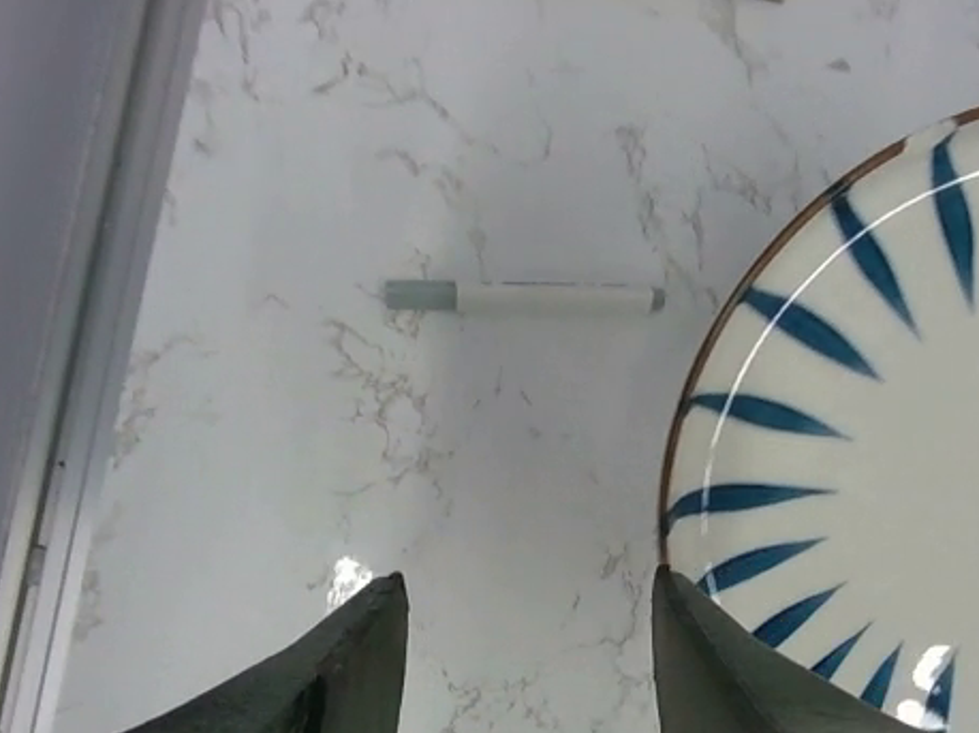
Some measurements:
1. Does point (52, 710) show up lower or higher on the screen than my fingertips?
lower
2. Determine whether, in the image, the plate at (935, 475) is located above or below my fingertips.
above
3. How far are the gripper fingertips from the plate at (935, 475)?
roughly 15.3 cm
